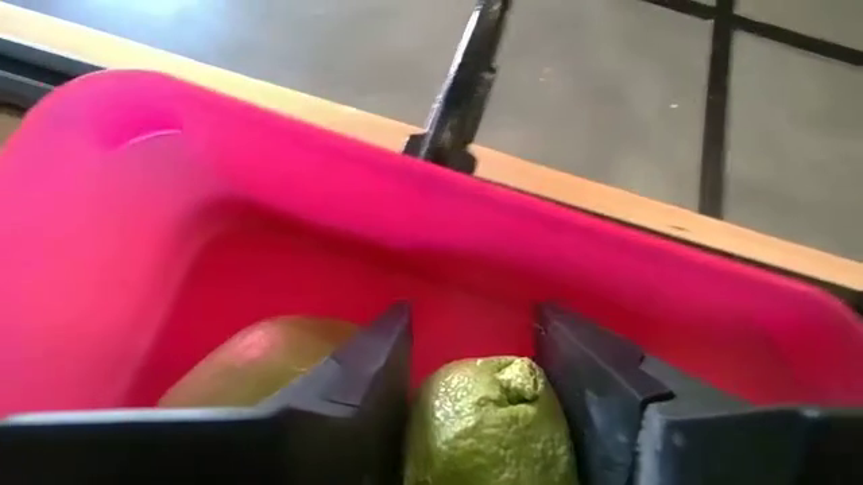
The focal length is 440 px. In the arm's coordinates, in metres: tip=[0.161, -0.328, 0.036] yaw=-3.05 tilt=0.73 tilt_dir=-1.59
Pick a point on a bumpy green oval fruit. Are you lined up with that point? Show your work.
Bumpy green oval fruit: pixel (488, 421)
Where the gripper would land, going straight down: (460, 339)
Offset right in the picture ~ -0.004 m
Offset up in the picture ~ -0.024 m
Picture right, in the arm's axes = (cos(yaw), sin(yaw)) = (cos(-3.05), sin(-3.05)) = (-0.996, -0.091)
Picture up, in the arm's axes = (-sin(yaw), cos(yaw)) = (0.091, -0.996)
Move = offset right * picture right + offset up * picture up = -0.004 * (-0.996, -0.091) + (-0.024) * (0.091, -0.996) = (0.002, 0.024) m
Goal = tip + move = (0.161, -0.328) + (0.002, 0.024) = (0.163, -0.304) m
Distance to move = sqrt(0.002**2 + 0.024**2) = 0.024 m
Lined up (within 0.02 m)? 0.024 >= 0.02, so no
